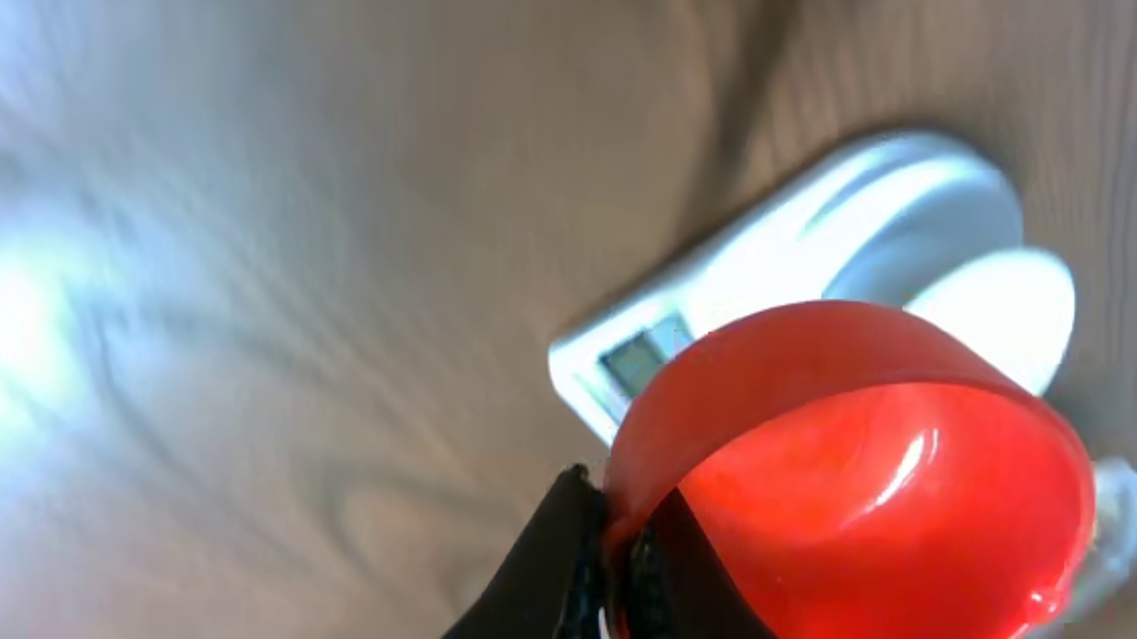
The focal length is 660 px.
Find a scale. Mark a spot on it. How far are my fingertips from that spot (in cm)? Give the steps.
Where the fingertips would meet: pixel (610, 508), depth ~ 9.5 cm
Scale: pixel (891, 227), depth ~ 27.5 cm
Forward = object depth - fingertip depth = 27.5 - 9.5 = 18.0 cm
Right of the fingertips ~ 11.6 cm
Down from the fingertips ~ -5.4 cm
Straight-line distance = sqrt(forward**2 + right**2 + down**2) = sqrt(18.0**2 + 11.6**2 + (-5.4)**2) = 22.1 cm
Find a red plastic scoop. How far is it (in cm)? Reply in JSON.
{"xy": [883, 476], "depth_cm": 10.0}
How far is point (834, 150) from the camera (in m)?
0.296
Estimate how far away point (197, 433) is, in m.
0.254
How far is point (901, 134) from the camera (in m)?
0.295
